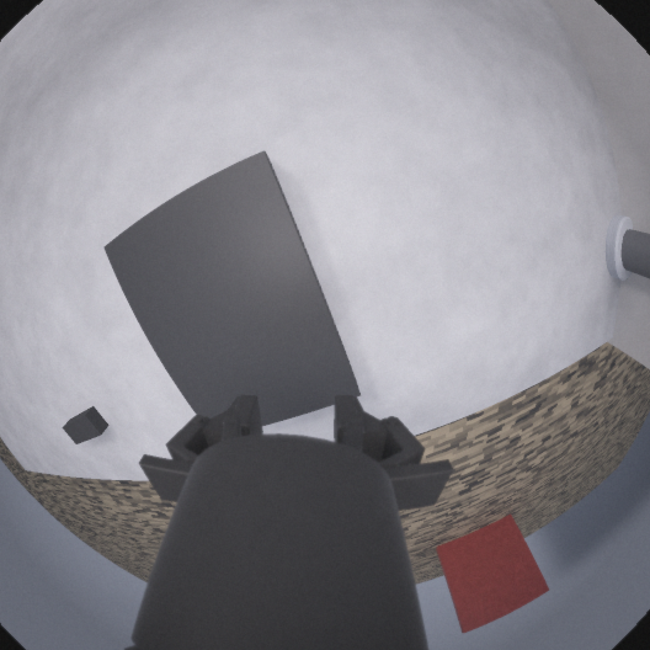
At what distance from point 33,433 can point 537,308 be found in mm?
800

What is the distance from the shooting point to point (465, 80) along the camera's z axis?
142mm

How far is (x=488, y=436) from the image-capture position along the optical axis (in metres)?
1.165

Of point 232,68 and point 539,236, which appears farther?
point 539,236

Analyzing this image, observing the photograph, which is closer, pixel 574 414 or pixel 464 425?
pixel 464 425

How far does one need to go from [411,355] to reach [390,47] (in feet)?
0.904

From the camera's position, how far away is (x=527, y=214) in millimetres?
189

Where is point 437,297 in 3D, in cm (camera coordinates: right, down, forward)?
(9.5, -2.4, 21.3)

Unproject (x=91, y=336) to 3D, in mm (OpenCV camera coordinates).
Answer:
(-239, 10, 202)

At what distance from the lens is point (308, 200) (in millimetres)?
180

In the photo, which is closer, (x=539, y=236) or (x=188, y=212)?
(x=188, y=212)

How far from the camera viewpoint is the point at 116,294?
0.626 ft

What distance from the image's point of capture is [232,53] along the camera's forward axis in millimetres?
126

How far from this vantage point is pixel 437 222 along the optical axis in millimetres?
190

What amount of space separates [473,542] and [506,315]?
271.3 centimetres

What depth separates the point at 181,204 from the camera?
0.493ft

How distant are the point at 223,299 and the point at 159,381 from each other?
127 mm
